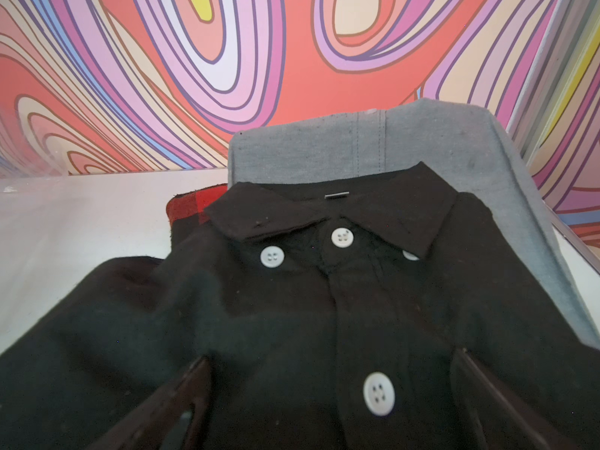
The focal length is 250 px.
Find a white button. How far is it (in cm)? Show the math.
Pixel: (379, 394)
Opposite edges: (363, 395), (394, 392)
Span in the image = √((394 − 363)² + (395 − 392)²) = 31 px
Real span ≈ 1.1 cm
Distance = focal length × real span ÷ span in the image = 250 × 1.1 ÷ 31 = 8.9 cm
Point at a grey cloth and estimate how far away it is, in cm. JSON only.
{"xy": [454, 136], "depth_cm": 21.7}
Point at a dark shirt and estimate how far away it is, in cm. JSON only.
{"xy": [356, 310], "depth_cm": 10.7}
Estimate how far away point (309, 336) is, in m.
0.100
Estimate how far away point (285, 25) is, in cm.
33.3
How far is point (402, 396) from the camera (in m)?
0.089
